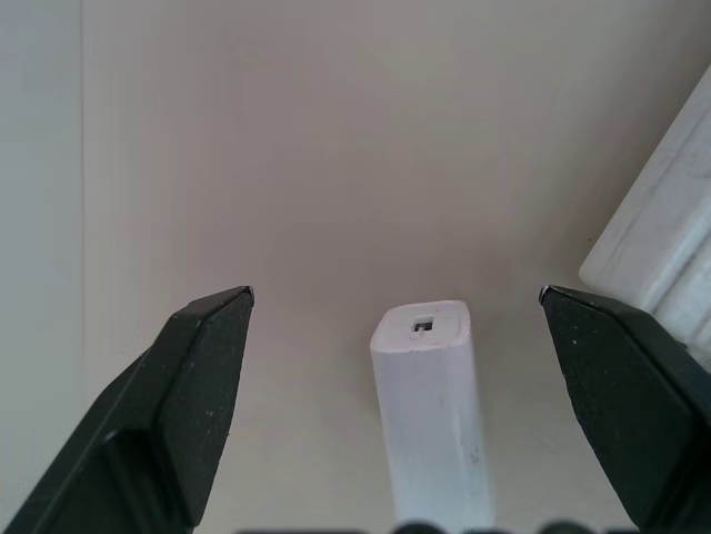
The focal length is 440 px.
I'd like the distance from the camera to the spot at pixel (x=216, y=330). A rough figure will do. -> I'd say 8 cm.
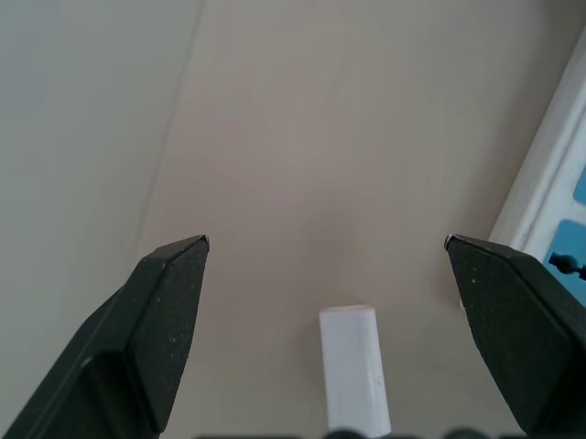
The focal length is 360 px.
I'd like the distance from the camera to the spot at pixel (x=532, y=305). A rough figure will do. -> I'd say 7 cm.
